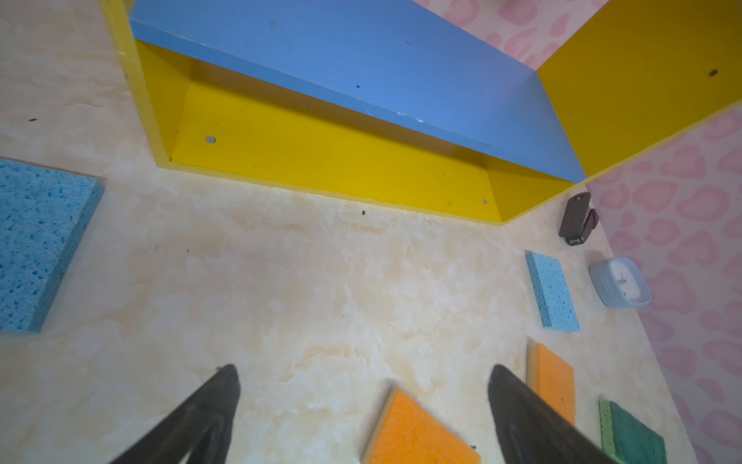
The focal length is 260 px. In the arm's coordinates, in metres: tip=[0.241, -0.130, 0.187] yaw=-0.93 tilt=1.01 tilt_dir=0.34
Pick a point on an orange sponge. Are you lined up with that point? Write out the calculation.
Orange sponge: at (418, 434)
Where the gripper would land, going straight down: (274, 379)
Gap right in the picture ≈ 0.140 m
Gap up in the picture ≈ -0.045 m
Picture right, in the arm's axes = (cos(yaw), sin(yaw)) = (cos(-0.93), sin(-0.93)) = (0.598, -0.802)
Picture up, in the arm's axes = (-sin(yaw), cos(yaw)) = (0.802, 0.598)
Move = gap right * picture right + gap up * picture up = 0.140 * (0.598, -0.802) + (-0.045) * (0.802, 0.598) = (0.048, -0.139) m
Goal = tip + move = (0.241, -0.130) + (0.048, -0.139) = (0.289, -0.269) m
Distance to move = sqrt(0.048^2 + (-0.139)^2) = 0.147 m
Lined up (within 0.02 m)? 0.147 >= 0.02, so no
